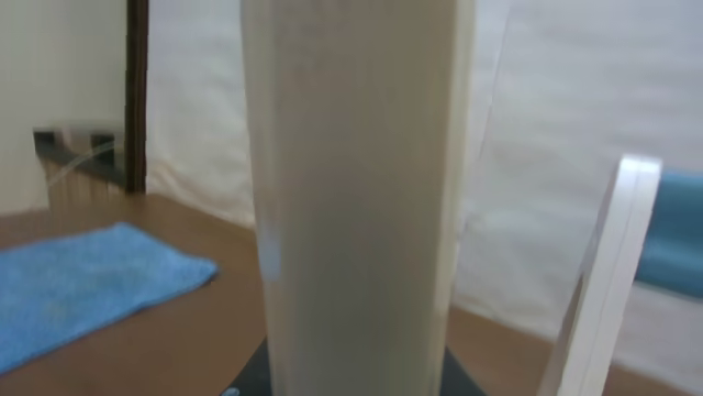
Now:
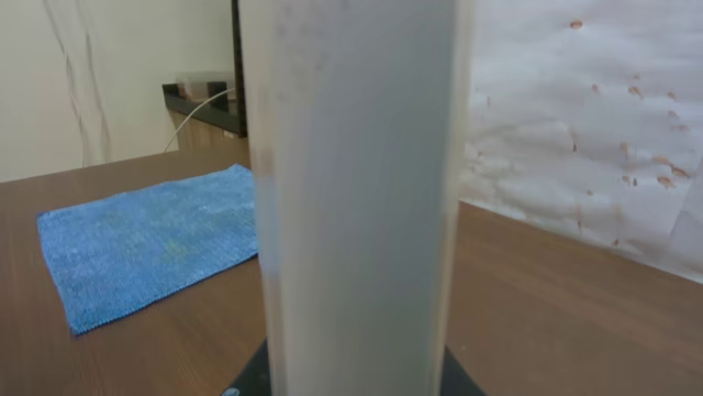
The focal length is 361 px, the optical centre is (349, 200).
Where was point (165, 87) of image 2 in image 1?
[37, 134]
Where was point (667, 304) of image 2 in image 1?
[446, 327]
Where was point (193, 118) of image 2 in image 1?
[72, 169]
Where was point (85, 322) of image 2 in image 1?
out of view
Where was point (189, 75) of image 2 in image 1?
[69, 123]
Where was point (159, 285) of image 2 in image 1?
[36, 343]
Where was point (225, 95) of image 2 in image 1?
[112, 149]
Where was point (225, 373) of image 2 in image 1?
out of view
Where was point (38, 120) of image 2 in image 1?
out of view
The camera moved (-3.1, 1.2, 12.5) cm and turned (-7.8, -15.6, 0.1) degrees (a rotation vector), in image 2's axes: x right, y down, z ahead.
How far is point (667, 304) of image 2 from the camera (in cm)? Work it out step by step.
Same point in image 1: (446, 327)
Lens distortion: small
Corrected for the turn = (446, 327) rotated by (7.8, 15.6, -0.1) degrees = (556, 285)
Parallax in x = 556 − 667 = -111 px
Pixels from centre = 556 − 349 = 207 px
Depth = (focal length × move right − pixels from centre × move ahead) ÷ parallax = (361 × (-3.1) − 207 × 12.5) ÷ (-111) = (-1119.1 − 2587.5) ÷ (-111) = -3706.6 ÷ (-111) = 33.4 cm
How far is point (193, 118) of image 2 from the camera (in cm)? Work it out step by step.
Same point in image 1: (72, 169)
Lens distortion: small
Corrected for the turn = (72, 169) rotated by (7.8, 15.6, -0.1) degrees = (200, 127)
Parallax in y = 127 − 118 = 9 px, too small to triangulate
Estimated depth ≈ 145.9 cm
